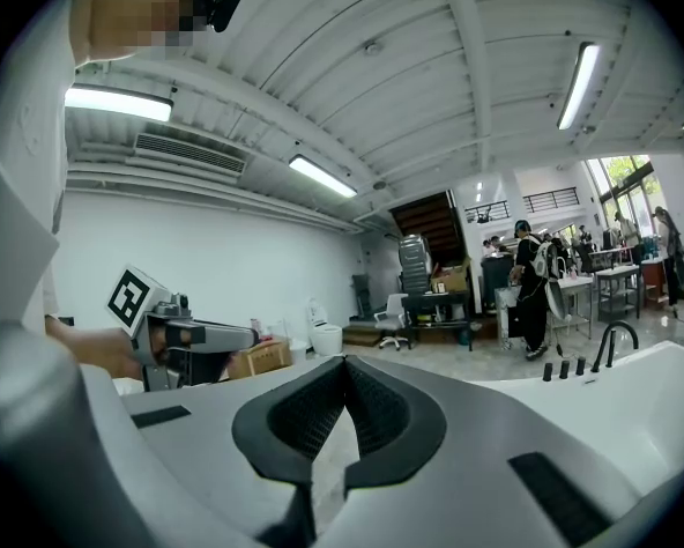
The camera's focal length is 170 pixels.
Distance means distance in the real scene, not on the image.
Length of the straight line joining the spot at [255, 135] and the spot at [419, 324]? 362cm
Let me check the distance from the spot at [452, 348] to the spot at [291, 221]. 361cm
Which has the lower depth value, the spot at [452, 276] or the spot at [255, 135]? The spot at [255, 135]
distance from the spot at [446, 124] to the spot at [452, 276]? 227cm
